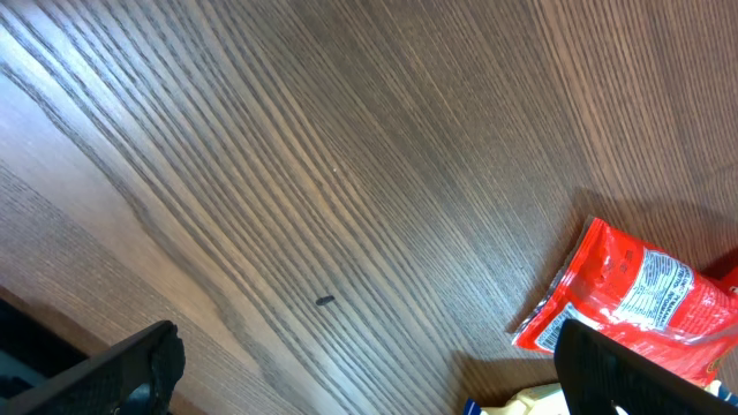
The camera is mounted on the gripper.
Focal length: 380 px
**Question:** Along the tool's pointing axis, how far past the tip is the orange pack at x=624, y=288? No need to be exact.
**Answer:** 12 cm

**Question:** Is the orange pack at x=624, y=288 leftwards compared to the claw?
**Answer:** no

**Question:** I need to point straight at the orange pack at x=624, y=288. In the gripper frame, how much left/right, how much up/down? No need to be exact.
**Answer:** 16 cm to the right and 8 cm down

